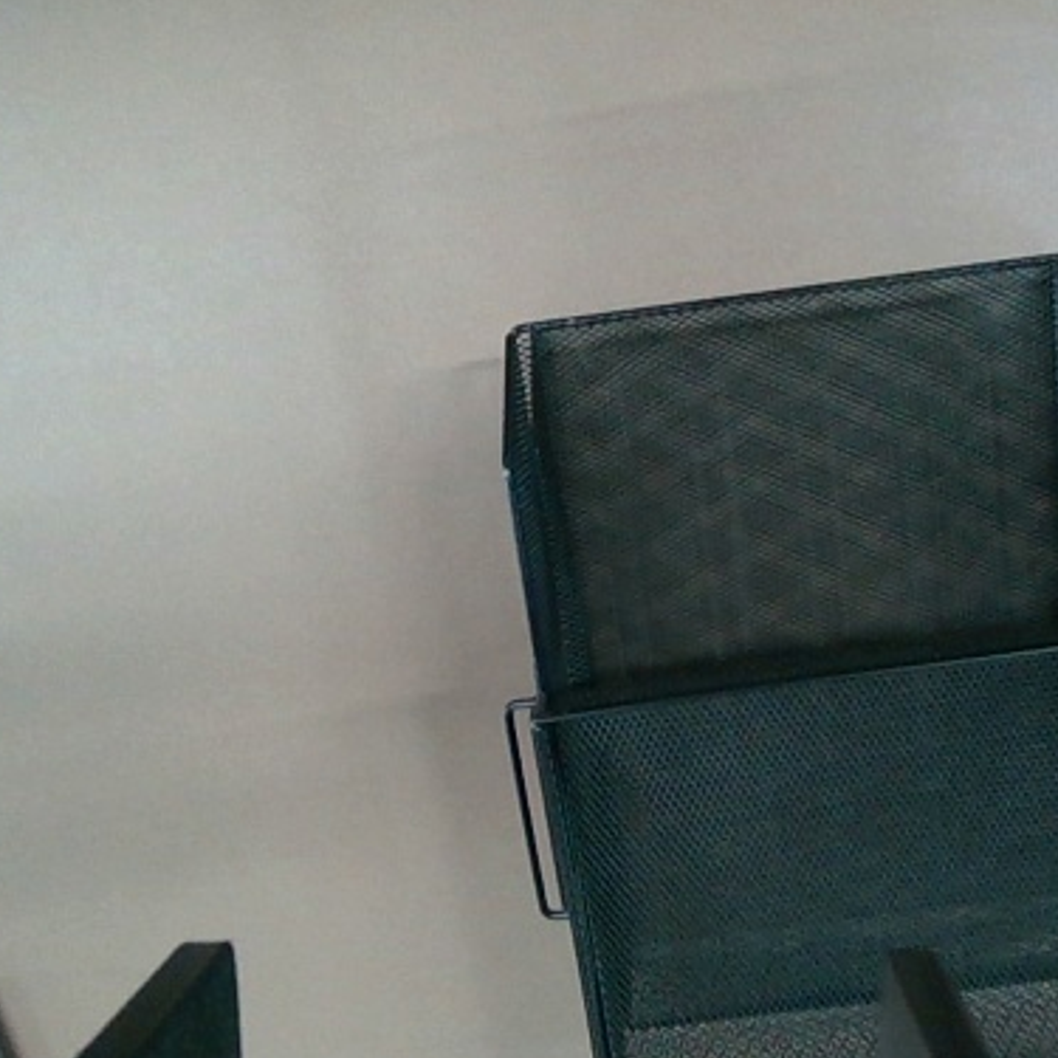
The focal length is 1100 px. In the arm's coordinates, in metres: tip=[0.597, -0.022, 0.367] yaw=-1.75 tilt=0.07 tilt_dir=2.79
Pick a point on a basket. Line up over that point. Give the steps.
Basket: at (881, 672)
Where the gripper would land: (621, 561)
Gap right in the image ~ 0.094 m
Gap up in the image ~ -0.014 m
Image right, in the arm's axes = (cos(yaw), sin(yaw)) = (cos(-1.75), sin(-1.75)) = (-0.178, -0.984)
Image up, in the arm's axes = (-sin(yaw), cos(yaw)) = (0.984, -0.178)
Move = gap right * image right + gap up * image up = 0.094 * (-0.178, -0.984) + (-0.014) * (0.984, -0.178) = (-0.031, -0.090) m
Target = tip + move = (0.597, -0.022) + (-0.031, -0.090) = (0.566, -0.112) m
Length of the move = sqrt((-0.031)**2 + (-0.090)**2) = 0.095 m
Lined up before the move (within 0.02 m)? 0.095 >= 0.02, so no
